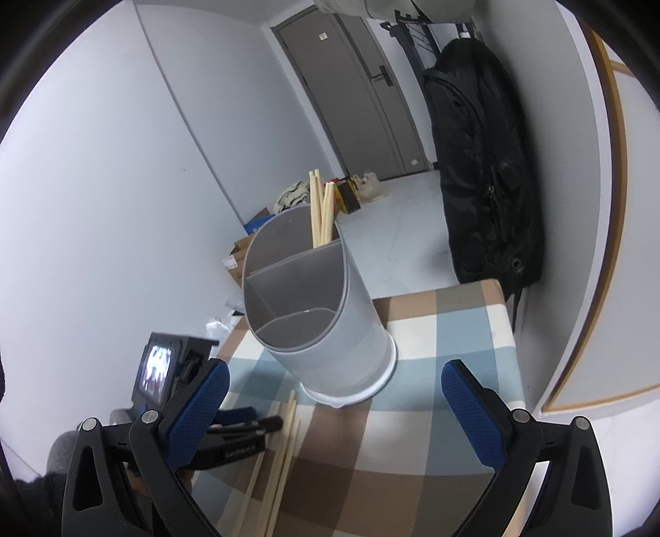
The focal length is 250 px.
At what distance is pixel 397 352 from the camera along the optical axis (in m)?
0.274

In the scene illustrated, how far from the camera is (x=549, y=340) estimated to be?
299 millimetres

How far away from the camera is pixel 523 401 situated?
0.160 m

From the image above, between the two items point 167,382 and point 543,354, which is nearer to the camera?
point 167,382

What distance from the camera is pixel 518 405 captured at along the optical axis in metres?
0.160

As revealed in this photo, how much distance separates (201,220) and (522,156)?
129.6 centimetres

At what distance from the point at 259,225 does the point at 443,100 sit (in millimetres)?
1238

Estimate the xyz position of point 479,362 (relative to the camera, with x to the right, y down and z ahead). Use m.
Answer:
(0.141, 0.074, 0.215)

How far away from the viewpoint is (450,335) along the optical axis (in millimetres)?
258

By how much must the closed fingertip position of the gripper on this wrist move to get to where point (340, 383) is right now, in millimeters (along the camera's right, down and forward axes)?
(2, 52, 93)

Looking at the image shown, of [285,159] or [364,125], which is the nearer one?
[285,159]

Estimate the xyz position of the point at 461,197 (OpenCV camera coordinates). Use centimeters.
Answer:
(17.6, -12.5, 31.2)

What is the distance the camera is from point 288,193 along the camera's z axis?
141.8 cm

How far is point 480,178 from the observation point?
0.266 meters

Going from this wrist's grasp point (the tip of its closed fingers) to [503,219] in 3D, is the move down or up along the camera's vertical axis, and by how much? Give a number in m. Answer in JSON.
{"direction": "up", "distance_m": 0.128}

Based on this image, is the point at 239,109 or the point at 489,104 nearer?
the point at 489,104

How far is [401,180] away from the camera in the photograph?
212.2cm

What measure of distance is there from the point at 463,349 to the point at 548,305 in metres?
0.230

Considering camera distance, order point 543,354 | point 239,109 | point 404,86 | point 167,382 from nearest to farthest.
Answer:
point 167,382 → point 543,354 → point 239,109 → point 404,86

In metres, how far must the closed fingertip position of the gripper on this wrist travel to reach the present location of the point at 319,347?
0.063

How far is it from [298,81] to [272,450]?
2.688 meters

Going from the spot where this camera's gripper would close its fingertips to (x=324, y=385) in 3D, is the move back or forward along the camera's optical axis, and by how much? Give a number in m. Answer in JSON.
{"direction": "forward", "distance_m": 0.097}

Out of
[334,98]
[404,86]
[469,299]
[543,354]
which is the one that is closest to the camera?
[469,299]

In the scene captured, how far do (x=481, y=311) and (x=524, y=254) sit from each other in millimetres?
136

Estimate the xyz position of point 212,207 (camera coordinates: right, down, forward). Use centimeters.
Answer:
(-65.7, -41.6, 119.0)

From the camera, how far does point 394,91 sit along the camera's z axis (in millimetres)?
1695

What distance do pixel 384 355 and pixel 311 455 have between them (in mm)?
127
